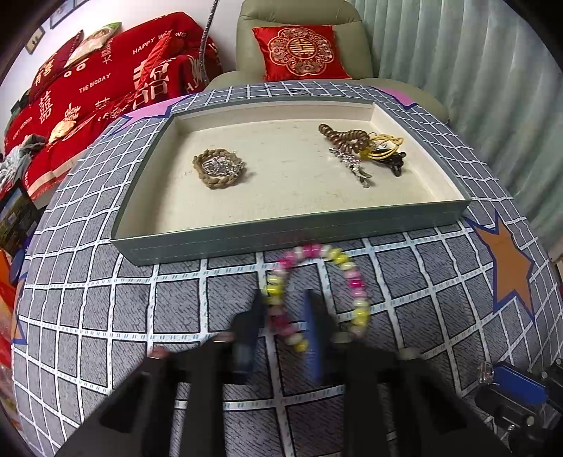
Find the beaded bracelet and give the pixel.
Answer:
[357, 283]

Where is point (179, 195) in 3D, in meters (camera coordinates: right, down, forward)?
(-0.095, -0.041, 0.178)

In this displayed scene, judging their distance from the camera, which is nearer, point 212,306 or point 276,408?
point 276,408

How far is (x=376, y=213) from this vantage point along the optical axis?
5.10 inches

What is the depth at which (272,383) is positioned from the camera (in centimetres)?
10.1

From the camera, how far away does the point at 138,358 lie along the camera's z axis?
0.333 ft

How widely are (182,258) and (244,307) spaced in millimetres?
56

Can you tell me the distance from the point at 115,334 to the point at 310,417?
139 millimetres

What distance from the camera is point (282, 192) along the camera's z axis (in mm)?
178

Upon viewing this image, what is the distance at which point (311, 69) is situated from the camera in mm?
752

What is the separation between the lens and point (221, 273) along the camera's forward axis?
0.455 ft

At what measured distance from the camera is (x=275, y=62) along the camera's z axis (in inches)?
28.78

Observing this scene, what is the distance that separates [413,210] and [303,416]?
0.488 ft

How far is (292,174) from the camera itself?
0.192m

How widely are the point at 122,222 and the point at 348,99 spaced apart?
0.305 m

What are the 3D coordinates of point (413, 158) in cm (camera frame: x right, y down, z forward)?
(15.2, -9.7, 20.9)

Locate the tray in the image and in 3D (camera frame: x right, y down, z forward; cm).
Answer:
[282, 236], at (-0.1, -0.3, 13.4)

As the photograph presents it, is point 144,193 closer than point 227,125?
Yes

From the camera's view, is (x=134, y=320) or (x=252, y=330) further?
(x=134, y=320)
